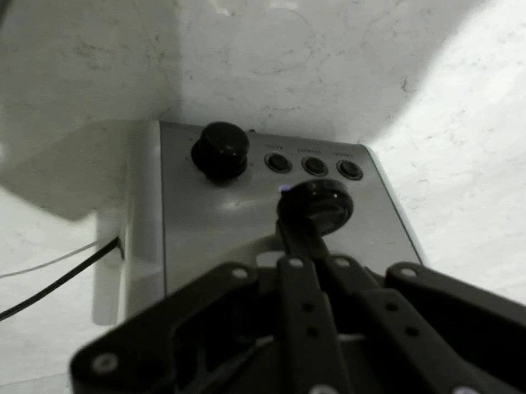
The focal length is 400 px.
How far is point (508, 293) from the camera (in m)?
0.534
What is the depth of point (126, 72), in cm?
21.8
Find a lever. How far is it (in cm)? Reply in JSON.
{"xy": [328, 205], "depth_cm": 16.0}
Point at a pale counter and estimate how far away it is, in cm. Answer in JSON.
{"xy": [507, 180], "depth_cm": 33.7}
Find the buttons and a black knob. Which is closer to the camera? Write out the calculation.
Buttons: at (314, 166), depth ≈ 22.2 cm
Black knob: at (221, 147), depth ≈ 19.4 cm
Compare the depths: 19.4 < 22.2
Closer to the camera: black knob
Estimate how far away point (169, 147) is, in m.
0.214
